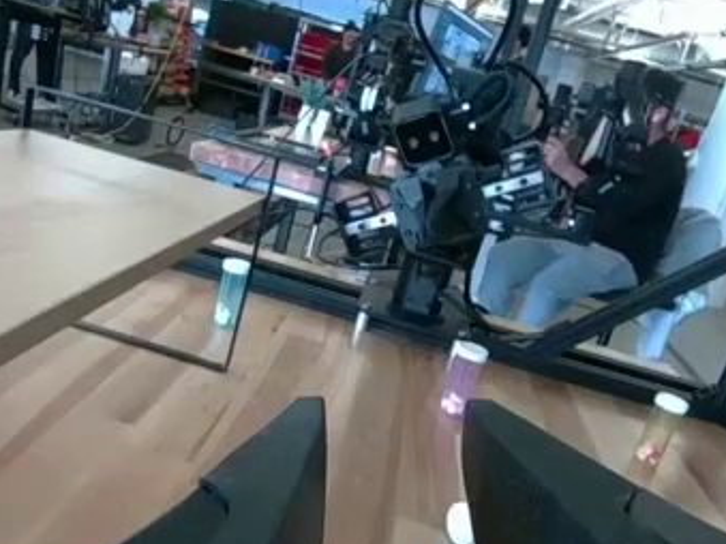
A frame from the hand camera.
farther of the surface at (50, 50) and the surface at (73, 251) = the surface at (50, 50)
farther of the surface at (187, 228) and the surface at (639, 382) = the surface at (639, 382)
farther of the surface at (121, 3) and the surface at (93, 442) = the surface at (121, 3)
